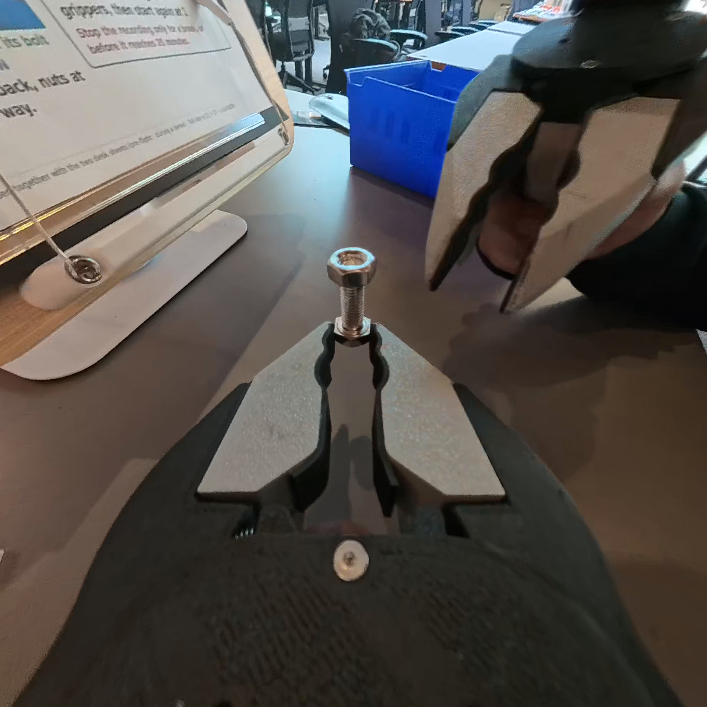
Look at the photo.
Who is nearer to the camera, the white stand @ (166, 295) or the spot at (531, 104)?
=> The spot at (531, 104)
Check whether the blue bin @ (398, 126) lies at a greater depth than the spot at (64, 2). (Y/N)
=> Y
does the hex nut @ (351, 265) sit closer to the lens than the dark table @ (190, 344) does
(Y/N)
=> Y
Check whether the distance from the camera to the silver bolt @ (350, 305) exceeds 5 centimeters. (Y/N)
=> Y
